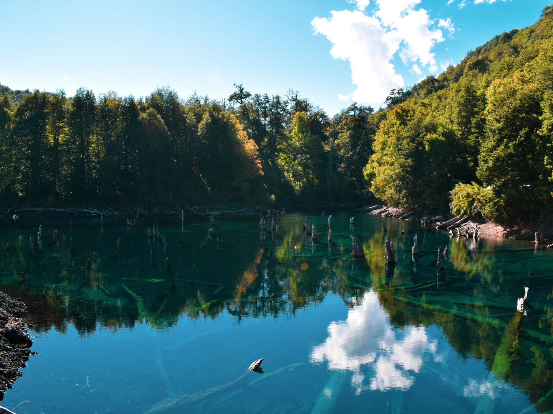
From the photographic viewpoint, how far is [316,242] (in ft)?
109

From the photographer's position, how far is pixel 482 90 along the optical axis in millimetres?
48913

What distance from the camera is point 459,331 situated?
1427cm

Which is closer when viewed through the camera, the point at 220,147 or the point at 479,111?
the point at 479,111

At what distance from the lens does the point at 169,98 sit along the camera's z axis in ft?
210

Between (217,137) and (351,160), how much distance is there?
26.3 m

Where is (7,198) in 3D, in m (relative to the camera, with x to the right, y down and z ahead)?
(-39.28, -1.26, 54.87)

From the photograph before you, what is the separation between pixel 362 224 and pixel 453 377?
35921 millimetres

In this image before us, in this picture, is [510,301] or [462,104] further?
[462,104]

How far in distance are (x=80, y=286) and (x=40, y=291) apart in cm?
187

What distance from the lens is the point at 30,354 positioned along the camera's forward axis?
12.1 meters

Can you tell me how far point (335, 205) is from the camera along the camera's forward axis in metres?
72.8

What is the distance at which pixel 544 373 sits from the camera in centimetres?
1115

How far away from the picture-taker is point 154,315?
16.0 meters

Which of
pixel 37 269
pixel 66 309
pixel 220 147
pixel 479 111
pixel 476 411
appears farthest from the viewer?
pixel 220 147

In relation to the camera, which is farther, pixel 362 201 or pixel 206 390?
pixel 362 201

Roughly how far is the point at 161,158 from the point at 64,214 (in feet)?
53.0

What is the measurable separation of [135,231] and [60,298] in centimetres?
2296

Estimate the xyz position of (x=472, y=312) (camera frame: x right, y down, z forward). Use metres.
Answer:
(8.35, 4.51, 16.15)

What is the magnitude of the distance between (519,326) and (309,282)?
33.1 feet

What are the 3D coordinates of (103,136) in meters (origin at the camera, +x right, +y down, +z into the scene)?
(-26.90, -10.93, 58.40)

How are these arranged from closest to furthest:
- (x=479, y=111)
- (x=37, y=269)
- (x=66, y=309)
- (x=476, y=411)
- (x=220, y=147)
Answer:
(x=476, y=411), (x=66, y=309), (x=37, y=269), (x=479, y=111), (x=220, y=147)

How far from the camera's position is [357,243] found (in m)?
26.3
